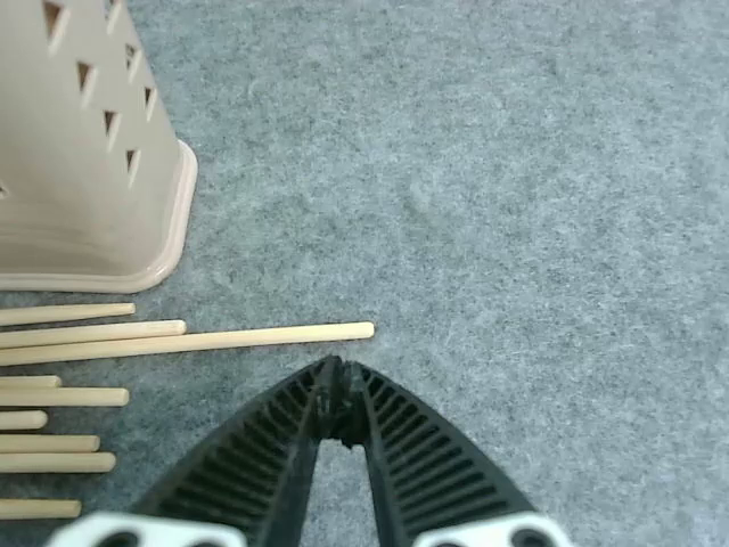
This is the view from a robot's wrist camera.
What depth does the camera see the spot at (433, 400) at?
about 17.3 centimetres
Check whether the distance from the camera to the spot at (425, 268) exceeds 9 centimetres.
yes
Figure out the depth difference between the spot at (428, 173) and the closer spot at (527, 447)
about 5.2 centimetres
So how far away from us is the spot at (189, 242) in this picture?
about 19.6 centimetres
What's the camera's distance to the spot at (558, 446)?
about 16.8 centimetres
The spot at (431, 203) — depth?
about 21.2 centimetres
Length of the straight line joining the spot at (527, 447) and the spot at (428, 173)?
about 11.5 centimetres
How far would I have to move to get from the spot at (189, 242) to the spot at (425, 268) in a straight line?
about 9.1 centimetres
